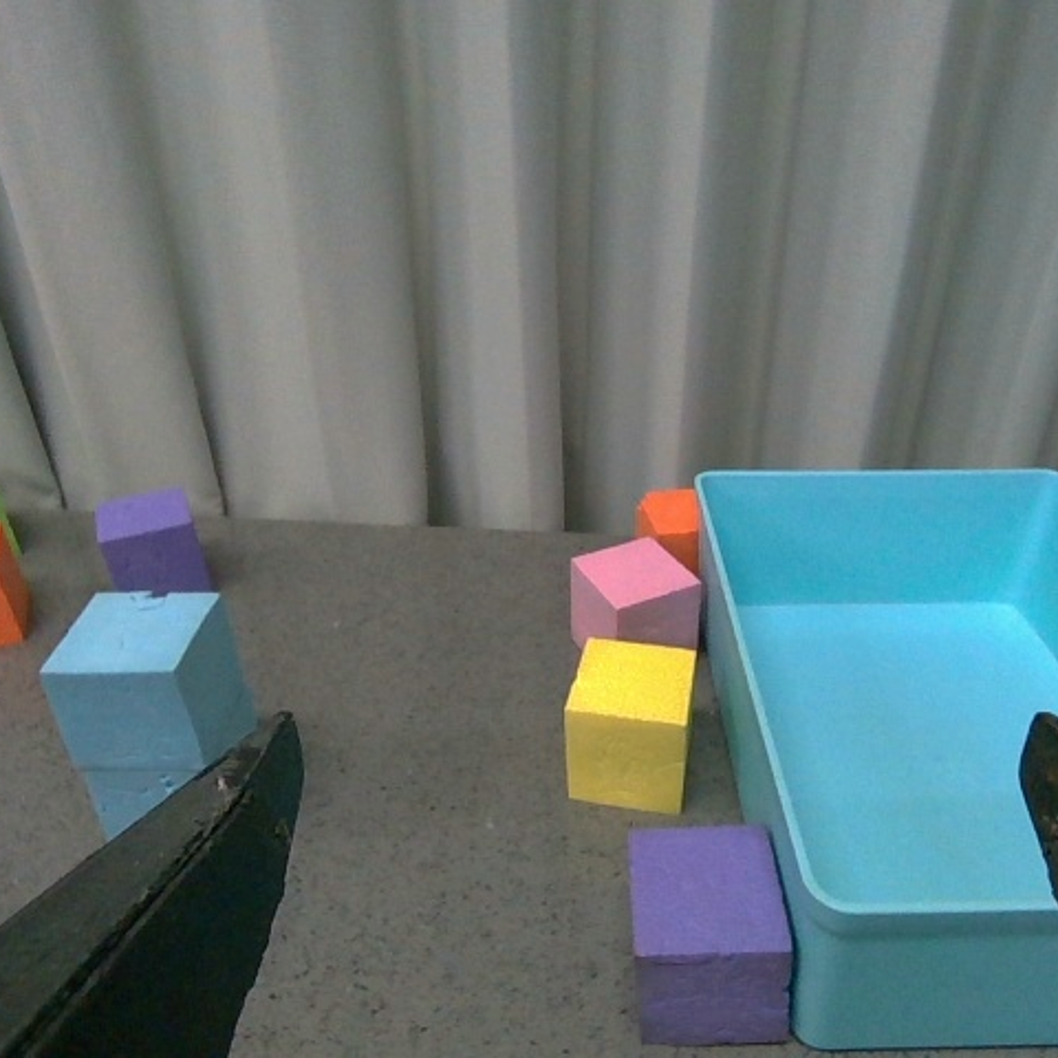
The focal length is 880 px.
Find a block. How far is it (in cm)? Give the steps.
Position in the image: (706, 891)
Endpoints: (633, 939), (789, 932)
Size in the image = sqrt((789 - 633)^2 + (939 - 932)^2) = 156 px
Real size: about 5.9 cm
Depth = focal length * real size / size in the image = 880 * 5.9 / 156 = 33.3 cm
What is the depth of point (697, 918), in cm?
33.2
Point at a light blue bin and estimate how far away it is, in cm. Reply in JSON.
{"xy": [902, 611], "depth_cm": 60.7}
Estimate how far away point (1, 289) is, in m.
0.654
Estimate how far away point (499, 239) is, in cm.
59.9
